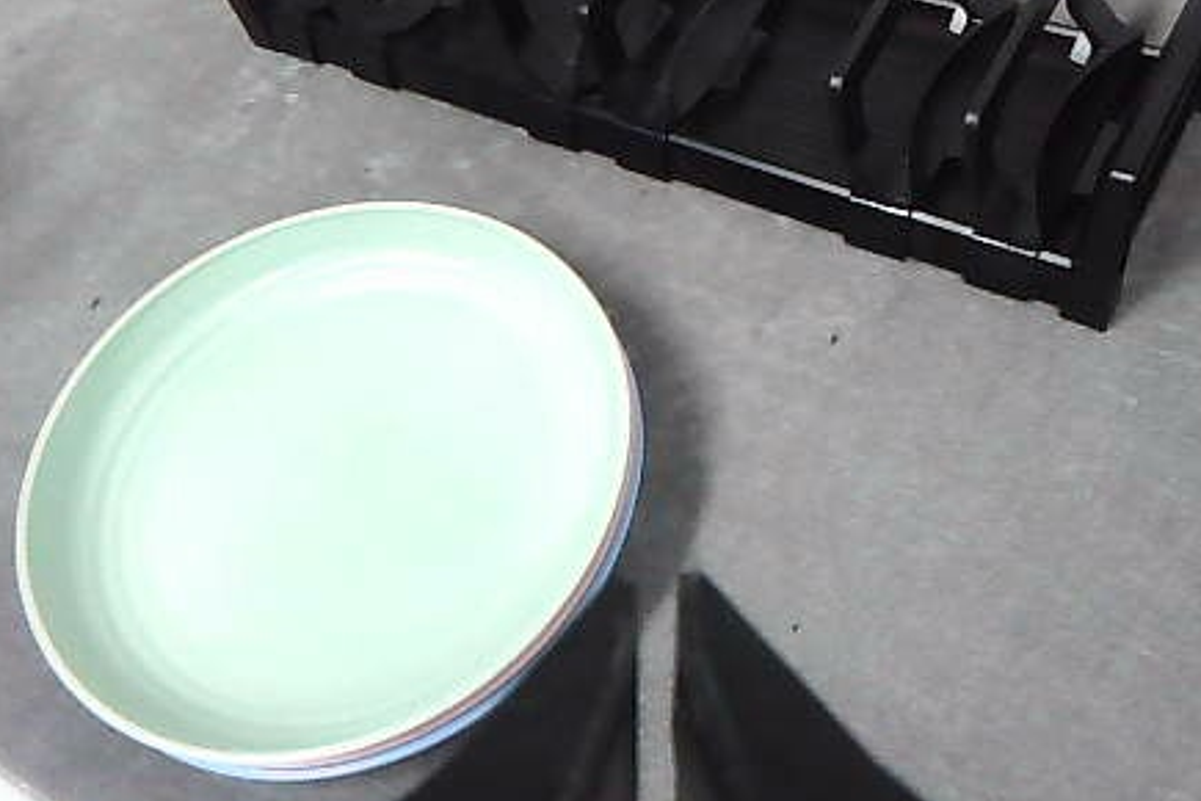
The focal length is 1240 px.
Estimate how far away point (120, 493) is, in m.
0.42
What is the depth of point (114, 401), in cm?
43.4
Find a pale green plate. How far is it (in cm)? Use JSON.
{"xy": [332, 481], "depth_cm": 43.0}
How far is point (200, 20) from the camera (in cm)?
60.0
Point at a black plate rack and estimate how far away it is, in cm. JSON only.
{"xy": [970, 131], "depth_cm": 39.2}
